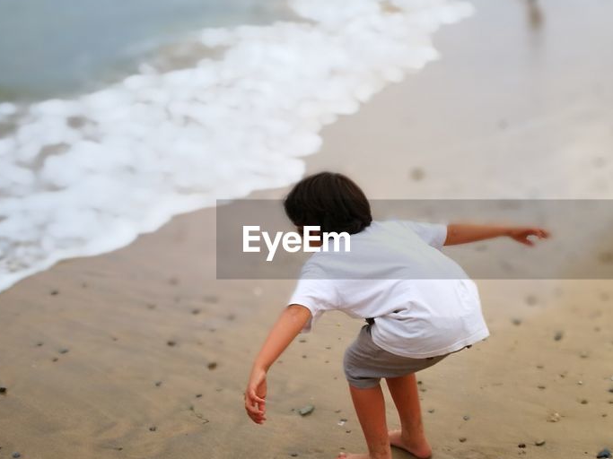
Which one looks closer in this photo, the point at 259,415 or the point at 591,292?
the point at 259,415

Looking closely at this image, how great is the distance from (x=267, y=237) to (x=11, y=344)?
1.87m

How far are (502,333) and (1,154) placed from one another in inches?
181

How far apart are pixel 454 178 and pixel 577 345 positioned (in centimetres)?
283

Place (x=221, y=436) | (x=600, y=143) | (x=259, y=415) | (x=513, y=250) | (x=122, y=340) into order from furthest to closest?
(x=600, y=143)
(x=513, y=250)
(x=122, y=340)
(x=221, y=436)
(x=259, y=415)

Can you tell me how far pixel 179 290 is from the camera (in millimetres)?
5196

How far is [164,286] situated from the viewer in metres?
5.24

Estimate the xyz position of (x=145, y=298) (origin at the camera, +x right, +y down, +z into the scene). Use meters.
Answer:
(-0.90, 0.39, 5.10)

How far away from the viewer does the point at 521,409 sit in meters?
3.86

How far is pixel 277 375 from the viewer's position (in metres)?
4.25

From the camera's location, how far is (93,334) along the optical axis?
15.4 ft

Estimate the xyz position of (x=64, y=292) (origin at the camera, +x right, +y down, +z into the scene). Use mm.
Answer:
(-1370, 361, 5166)

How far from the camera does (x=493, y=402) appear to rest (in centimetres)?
393

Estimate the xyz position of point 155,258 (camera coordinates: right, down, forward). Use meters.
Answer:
(-0.94, 0.18, 5.63)

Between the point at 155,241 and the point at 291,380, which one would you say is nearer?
the point at 291,380

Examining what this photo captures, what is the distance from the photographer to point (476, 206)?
664 centimetres

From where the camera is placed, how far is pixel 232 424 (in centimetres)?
388

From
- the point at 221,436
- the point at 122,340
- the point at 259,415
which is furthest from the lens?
the point at 122,340

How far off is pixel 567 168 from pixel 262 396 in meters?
5.22

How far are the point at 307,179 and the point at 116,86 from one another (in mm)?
6856

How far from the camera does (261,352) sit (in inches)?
107

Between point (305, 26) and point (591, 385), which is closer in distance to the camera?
point (591, 385)

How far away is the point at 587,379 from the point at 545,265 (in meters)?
1.61
